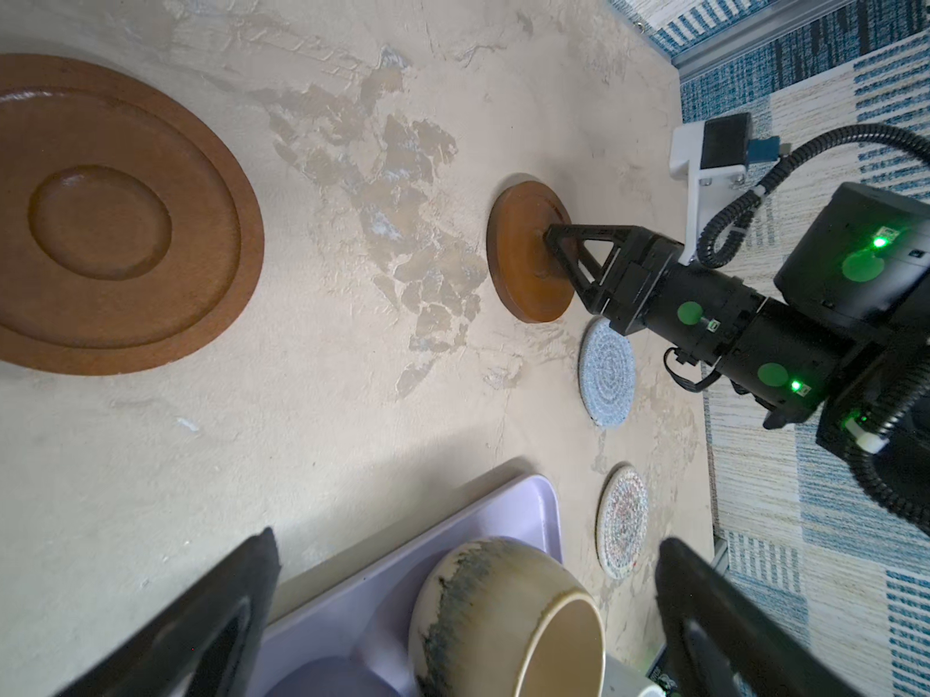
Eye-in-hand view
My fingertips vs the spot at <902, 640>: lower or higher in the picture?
In the picture, the fingertips appear higher than the spot at <902, 640>.
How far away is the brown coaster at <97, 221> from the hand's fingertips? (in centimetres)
That's about 17.6 centimetres.
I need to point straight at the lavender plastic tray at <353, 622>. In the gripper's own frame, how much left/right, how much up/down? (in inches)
Move 2.4 inches left and 5.6 inches down.
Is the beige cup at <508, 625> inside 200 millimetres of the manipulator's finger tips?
yes
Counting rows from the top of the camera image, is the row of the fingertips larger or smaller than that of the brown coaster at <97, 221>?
The row number is larger for the fingertips.
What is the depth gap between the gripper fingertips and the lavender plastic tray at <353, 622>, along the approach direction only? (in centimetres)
Around 6.6 centimetres to go.
